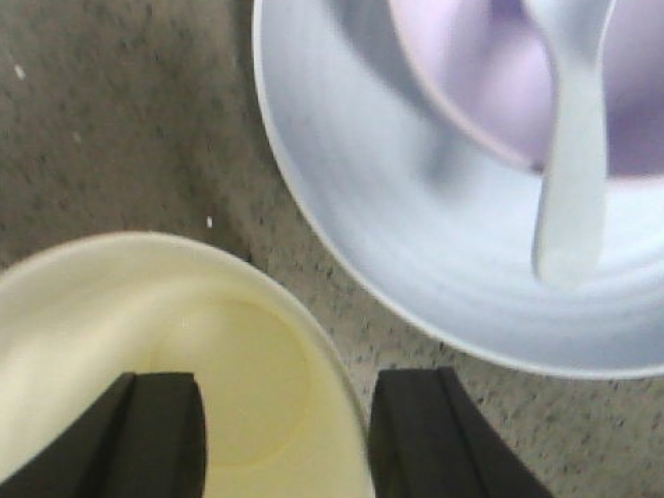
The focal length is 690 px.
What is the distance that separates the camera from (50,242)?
25.4 cm

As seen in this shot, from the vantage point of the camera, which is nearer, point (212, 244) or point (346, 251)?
point (346, 251)

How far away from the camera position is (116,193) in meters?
0.255

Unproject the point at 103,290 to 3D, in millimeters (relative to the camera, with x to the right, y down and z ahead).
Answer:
(-53, 10, 159)

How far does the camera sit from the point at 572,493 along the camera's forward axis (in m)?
0.254

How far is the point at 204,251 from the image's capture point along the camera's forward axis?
0.463 feet

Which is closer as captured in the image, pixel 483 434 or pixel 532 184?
pixel 483 434

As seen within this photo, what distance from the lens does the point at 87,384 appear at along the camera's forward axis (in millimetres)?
178

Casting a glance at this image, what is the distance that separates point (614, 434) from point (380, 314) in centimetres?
9.2

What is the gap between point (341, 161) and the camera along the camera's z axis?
0.243 m

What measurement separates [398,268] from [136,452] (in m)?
0.159

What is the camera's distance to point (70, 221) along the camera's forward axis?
0.254 meters

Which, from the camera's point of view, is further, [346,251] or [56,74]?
[56,74]

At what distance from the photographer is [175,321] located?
220 mm

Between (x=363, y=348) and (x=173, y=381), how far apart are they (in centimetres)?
15.8

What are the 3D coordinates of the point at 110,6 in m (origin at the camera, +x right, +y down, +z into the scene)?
(-0.083, -0.092, 0.258)

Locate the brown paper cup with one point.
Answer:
(69, 384)

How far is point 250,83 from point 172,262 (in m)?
0.122

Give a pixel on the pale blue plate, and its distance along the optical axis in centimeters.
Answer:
(388, 258), 23.8 centimeters
